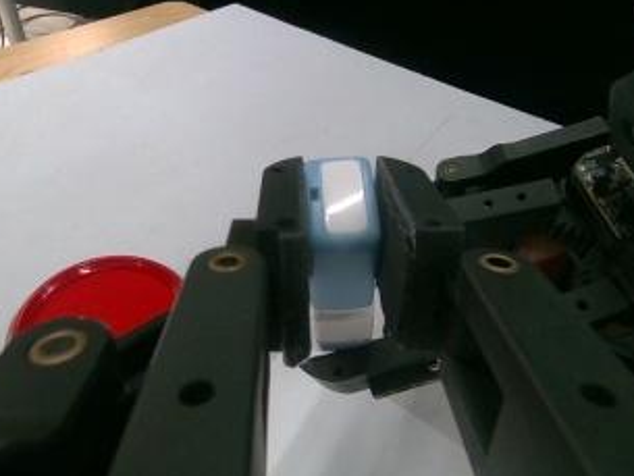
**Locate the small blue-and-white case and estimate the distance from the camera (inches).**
(341, 248), 3.8 inches

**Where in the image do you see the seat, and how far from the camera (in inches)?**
I can't find the seat in this picture.

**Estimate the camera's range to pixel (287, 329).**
The depth is 3.4 inches.

